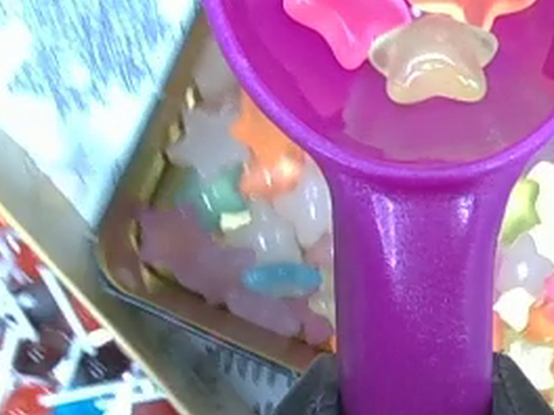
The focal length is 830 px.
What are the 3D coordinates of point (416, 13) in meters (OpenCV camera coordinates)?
(0.017, -0.024, 0.101)

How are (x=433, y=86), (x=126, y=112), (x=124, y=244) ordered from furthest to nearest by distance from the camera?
(x=126, y=112) > (x=124, y=244) > (x=433, y=86)

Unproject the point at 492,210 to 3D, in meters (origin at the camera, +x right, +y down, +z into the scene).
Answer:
(0.027, 0.000, 0.100)

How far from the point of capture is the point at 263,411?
235mm

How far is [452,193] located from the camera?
9.8 centimetres

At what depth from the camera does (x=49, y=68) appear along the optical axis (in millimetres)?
252

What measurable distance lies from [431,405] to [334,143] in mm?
37

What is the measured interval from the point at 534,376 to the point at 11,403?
0.482 feet

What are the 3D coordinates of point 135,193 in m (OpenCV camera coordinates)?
(-0.037, -0.003, 0.231)

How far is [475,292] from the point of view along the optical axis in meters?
0.102

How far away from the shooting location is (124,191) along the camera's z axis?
0.230 meters

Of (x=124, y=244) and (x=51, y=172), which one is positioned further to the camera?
(x=51, y=172)

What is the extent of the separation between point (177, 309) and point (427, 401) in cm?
12.8

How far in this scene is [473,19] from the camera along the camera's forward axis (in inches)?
3.92

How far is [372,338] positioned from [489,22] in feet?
0.139

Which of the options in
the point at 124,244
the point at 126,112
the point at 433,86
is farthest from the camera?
the point at 126,112

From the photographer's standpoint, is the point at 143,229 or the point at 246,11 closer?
the point at 246,11

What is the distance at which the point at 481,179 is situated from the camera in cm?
9.6

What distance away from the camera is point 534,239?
0.755 ft

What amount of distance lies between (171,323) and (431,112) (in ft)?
0.495

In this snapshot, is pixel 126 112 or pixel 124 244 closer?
pixel 124 244

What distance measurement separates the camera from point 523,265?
229mm
